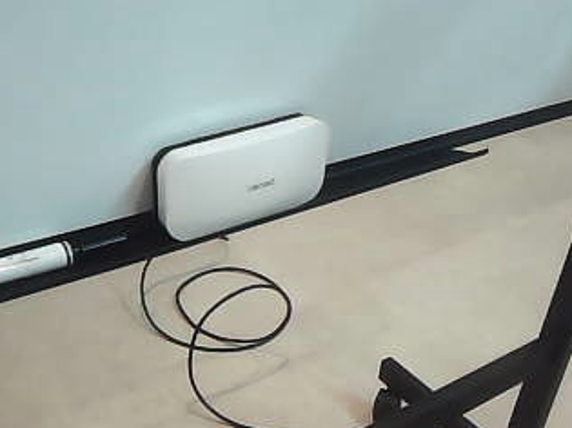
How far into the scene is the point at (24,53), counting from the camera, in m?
0.438 meters, roughly.
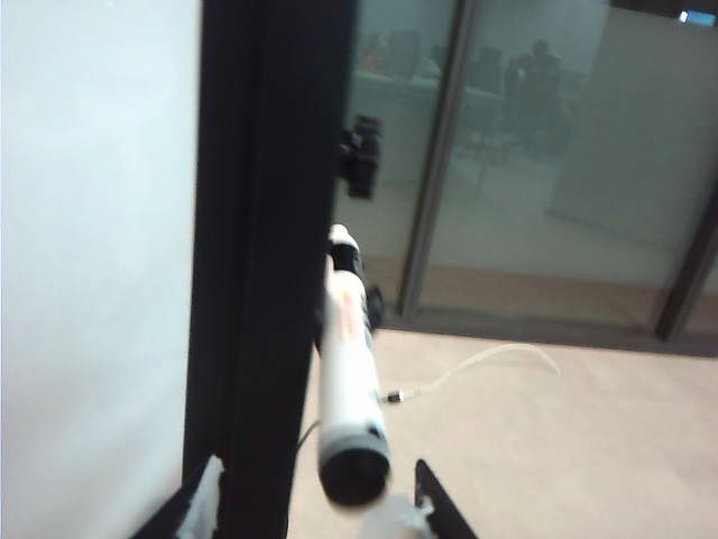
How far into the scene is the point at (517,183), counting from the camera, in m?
1.689 meters, roughly.
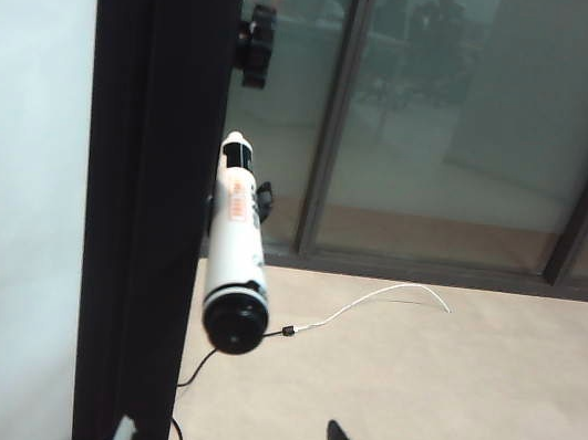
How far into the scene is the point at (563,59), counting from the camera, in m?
1.670 meters, roughly.
